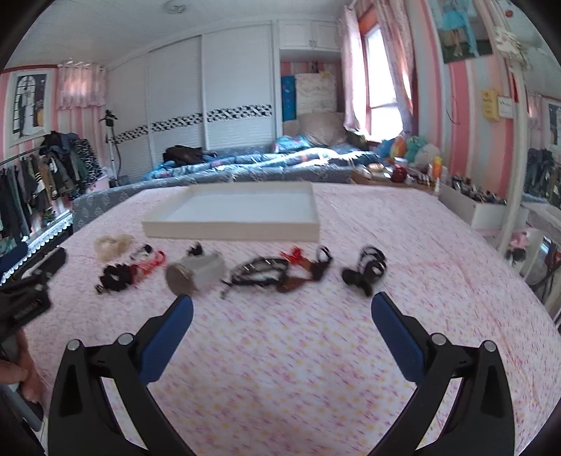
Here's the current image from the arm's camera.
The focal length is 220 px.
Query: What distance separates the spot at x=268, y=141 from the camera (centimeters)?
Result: The estimated depth of the spot at x=268, y=141 from the camera is 273.8 cm.
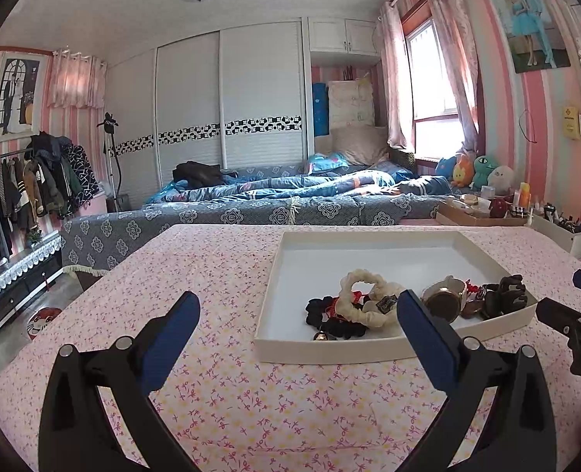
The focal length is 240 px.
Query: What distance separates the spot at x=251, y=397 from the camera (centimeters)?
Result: The estimated depth of the spot at x=251, y=397 from the camera is 16.1 cm.
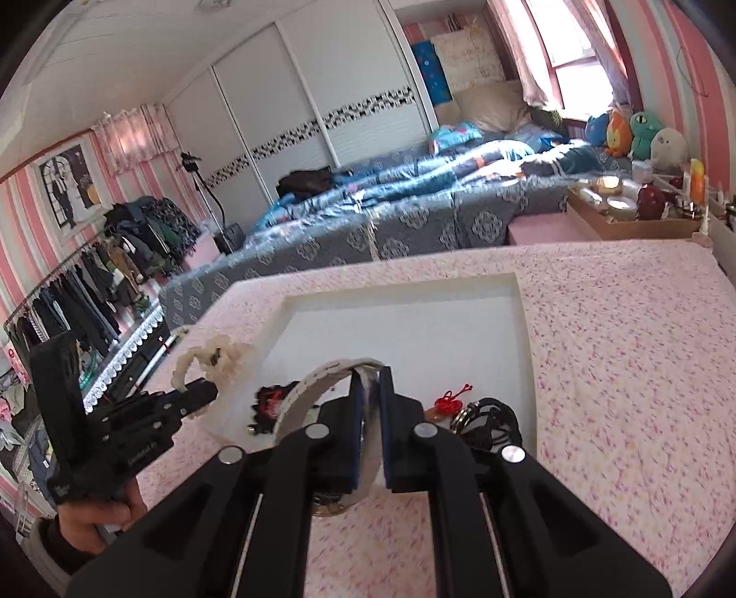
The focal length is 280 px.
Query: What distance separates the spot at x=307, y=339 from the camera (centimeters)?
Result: The estimated depth of the spot at x=307, y=339 from the camera is 37.7 cm.
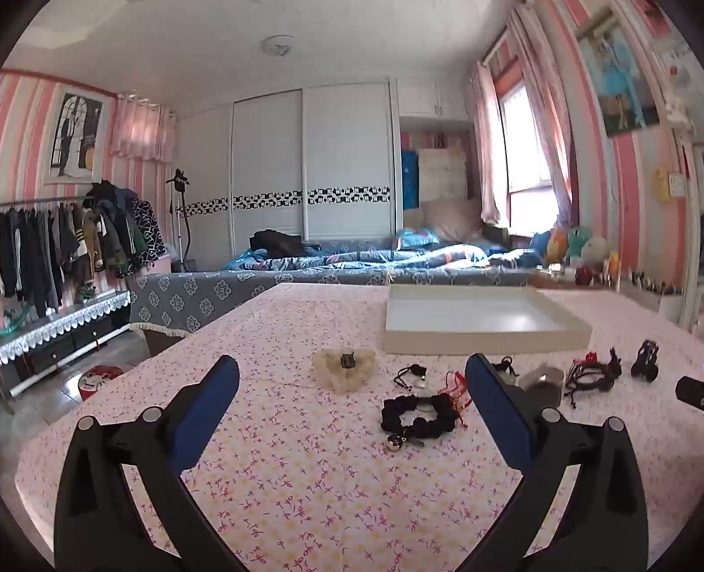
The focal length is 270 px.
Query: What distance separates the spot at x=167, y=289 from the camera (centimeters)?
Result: The estimated depth of the spot at x=167, y=289 from the camera is 109.4 cm.
